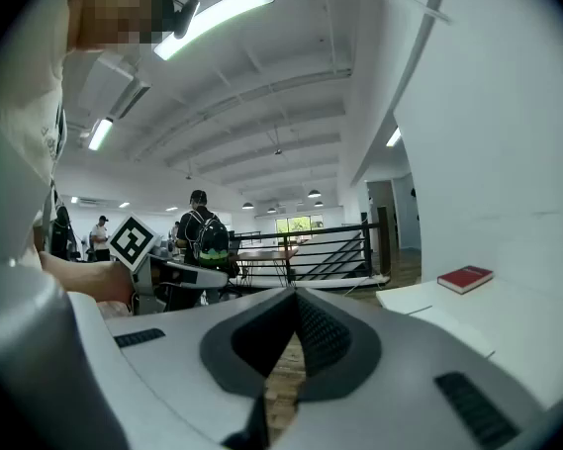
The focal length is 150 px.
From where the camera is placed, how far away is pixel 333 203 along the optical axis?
491.0 cm

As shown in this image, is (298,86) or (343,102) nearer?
(298,86)

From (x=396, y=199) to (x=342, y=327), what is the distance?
4.790 meters

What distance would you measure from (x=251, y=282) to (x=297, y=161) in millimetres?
3829

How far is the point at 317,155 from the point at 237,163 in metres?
2.504

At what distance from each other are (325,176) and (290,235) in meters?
3.249

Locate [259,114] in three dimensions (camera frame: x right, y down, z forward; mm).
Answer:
(-483, -2255, 2626)

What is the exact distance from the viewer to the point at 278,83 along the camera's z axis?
1.677 meters

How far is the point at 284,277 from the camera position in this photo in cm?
272.9

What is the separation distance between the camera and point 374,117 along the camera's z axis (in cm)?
130.9

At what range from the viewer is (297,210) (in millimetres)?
4959

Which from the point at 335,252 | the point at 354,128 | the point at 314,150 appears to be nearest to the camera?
the point at 354,128

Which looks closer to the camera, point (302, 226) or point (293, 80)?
point (293, 80)

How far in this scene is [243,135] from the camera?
10.132 ft

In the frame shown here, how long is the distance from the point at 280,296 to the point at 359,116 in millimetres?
2662

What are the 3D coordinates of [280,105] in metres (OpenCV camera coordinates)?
(-0.057, -2.252, 2.358)

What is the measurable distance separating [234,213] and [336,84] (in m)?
4.588

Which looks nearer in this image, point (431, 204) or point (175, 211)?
point (431, 204)

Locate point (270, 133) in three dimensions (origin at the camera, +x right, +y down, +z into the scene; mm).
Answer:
(-289, -2184, 3217)

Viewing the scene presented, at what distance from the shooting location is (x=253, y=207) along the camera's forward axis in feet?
16.994

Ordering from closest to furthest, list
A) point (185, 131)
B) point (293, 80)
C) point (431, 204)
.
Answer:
point (431, 204) → point (293, 80) → point (185, 131)

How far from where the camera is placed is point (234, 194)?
5449 mm

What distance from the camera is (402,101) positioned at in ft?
2.563
